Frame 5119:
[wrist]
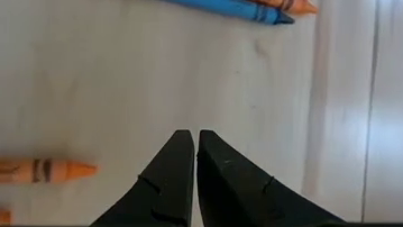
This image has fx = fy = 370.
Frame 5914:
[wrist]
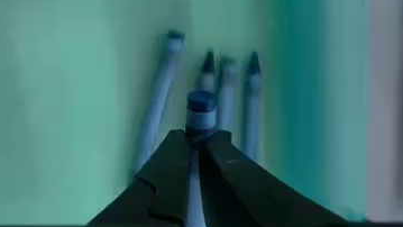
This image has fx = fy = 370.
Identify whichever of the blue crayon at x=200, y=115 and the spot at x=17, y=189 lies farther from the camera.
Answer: spot at x=17, y=189
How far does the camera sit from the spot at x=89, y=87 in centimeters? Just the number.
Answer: 17.6
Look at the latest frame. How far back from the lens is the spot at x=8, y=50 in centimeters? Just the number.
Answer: 15.8
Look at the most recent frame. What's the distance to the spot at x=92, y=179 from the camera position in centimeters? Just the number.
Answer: 18.6
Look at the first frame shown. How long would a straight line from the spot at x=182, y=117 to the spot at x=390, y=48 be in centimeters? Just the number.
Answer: 13.8
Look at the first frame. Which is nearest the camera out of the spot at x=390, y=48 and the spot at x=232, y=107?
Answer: spot at x=232, y=107
